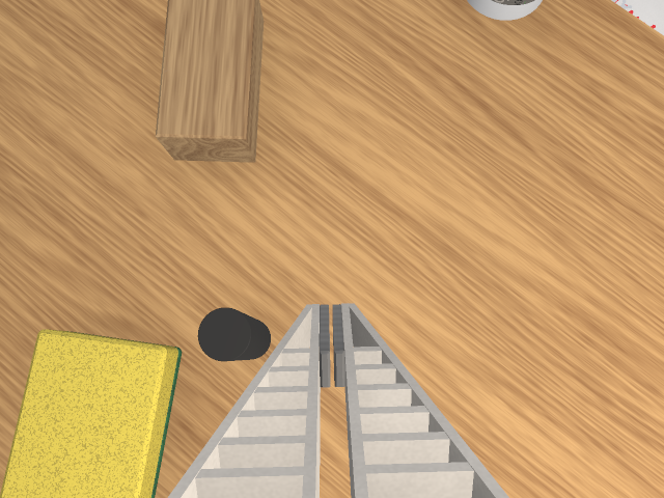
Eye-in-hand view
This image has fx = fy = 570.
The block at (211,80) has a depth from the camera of 29.3 cm.
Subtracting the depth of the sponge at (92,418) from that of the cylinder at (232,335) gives -3.8 cm.
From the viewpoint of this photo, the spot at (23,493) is 26.4 cm away.
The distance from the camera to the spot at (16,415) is 30.0 cm.
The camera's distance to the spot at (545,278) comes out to 31.3 cm.
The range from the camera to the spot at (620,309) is 31.0 cm.
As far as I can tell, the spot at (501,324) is 30.8 cm from the camera.
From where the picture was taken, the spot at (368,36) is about 33.9 cm away.
